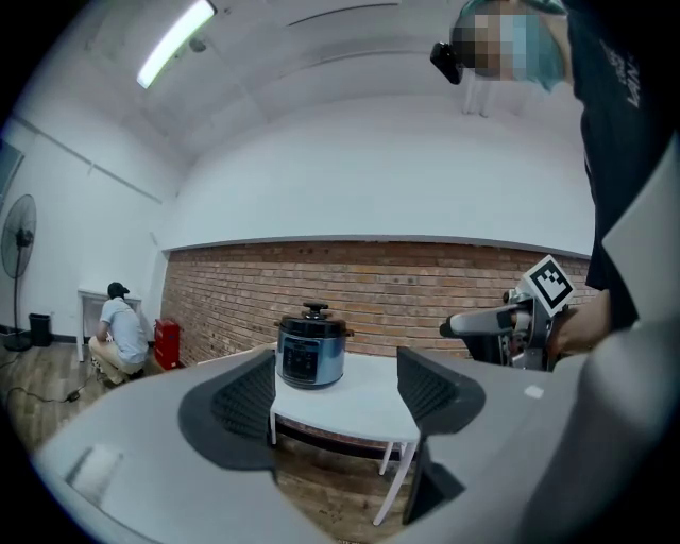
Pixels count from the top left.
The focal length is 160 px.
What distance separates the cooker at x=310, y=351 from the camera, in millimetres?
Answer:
442 millimetres.
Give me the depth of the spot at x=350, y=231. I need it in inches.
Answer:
Depth: 36 inches.
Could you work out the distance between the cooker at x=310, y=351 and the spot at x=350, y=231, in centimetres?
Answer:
It comes to 67 centimetres.
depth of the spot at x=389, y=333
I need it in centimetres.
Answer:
I'd say 85 centimetres.
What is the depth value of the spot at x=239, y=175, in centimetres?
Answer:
Approximately 134 centimetres.
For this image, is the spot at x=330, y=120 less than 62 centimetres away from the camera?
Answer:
no
